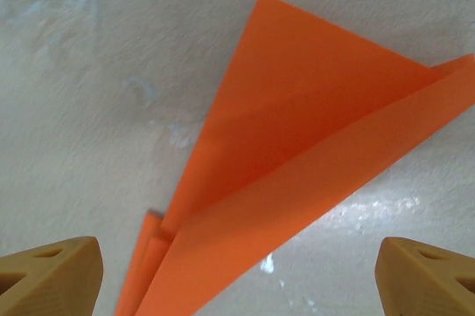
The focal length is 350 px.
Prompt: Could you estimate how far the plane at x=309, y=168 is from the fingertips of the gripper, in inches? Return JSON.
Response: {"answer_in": 1.6}

